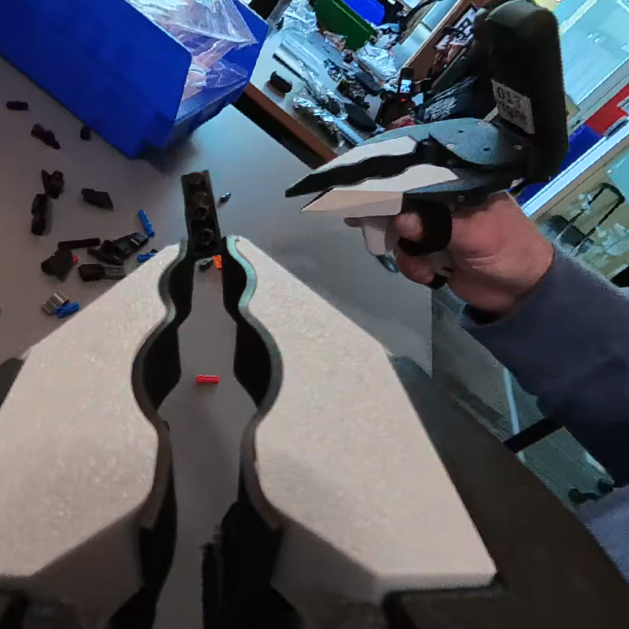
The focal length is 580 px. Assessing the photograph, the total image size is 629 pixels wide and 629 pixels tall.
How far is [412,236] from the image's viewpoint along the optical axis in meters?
0.412

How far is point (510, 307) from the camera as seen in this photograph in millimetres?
458

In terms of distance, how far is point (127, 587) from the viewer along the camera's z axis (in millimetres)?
70

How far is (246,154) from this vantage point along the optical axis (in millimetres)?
597

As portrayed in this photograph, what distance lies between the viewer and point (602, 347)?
1.487 feet

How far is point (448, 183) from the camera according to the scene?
0.390 m

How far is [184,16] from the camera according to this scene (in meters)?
0.431

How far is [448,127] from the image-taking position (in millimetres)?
443

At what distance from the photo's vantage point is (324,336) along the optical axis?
10.2 centimetres
